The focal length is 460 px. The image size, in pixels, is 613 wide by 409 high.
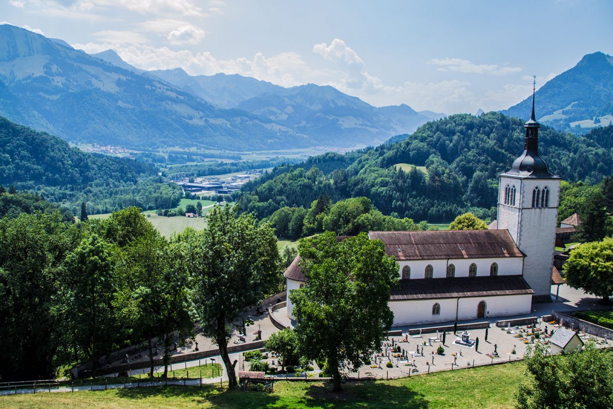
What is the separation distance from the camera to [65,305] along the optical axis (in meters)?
35.4

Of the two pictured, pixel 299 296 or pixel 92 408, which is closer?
pixel 92 408

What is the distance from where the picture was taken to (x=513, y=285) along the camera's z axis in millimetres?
50406

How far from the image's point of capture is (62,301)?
36.0 meters

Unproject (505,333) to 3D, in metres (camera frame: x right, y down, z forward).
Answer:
(19.38, 12.53, 44.69)

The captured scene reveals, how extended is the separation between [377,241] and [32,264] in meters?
27.0

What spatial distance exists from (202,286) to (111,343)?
45.5ft

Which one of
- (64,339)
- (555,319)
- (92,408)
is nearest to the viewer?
(92,408)

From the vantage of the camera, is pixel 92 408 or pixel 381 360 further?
pixel 381 360

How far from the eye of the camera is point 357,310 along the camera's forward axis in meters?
28.4

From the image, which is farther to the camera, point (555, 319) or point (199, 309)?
point (555, 319)

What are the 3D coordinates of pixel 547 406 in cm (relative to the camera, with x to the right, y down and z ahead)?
(1113, 934, 2127)

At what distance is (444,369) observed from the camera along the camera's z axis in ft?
119

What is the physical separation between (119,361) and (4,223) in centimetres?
1508

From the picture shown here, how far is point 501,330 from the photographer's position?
45656 millimetres

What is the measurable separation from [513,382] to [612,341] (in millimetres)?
15895

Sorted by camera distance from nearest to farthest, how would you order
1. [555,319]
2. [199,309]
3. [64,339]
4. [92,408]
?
[92,408] < [199,309] < [64,339] < [555,319]

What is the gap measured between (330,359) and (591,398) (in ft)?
45.6

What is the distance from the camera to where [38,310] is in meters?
35.8

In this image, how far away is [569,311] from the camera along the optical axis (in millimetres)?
48875

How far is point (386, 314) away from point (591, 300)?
3744cm

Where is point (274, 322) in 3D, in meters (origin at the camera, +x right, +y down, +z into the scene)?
(-3.40, 12.60, 49.00)

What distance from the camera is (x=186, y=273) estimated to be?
1228 inches
